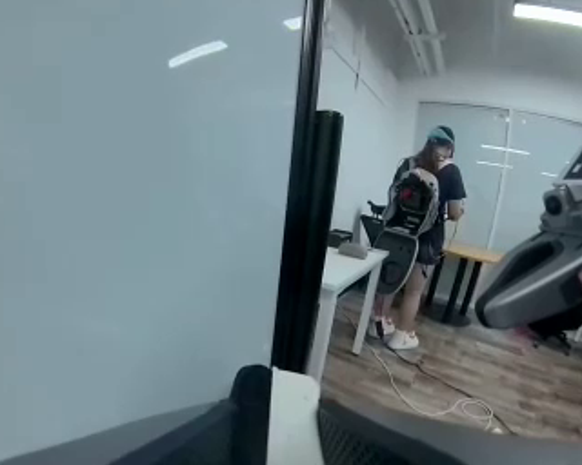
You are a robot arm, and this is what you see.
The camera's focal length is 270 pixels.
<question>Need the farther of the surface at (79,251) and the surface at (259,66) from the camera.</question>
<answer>the surface at (259,66)</answer>
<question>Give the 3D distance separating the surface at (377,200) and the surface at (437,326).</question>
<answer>1.51 metres</answer>
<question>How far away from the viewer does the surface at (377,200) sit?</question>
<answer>3.14 metres</answer>
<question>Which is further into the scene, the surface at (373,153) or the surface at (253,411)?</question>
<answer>the surface at (373,153)</answer>
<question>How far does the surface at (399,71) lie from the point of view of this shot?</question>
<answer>3.12 metres</answer>
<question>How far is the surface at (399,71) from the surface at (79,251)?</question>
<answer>3.90 metres</answer>
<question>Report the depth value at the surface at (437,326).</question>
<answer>2.39 metres</answer>
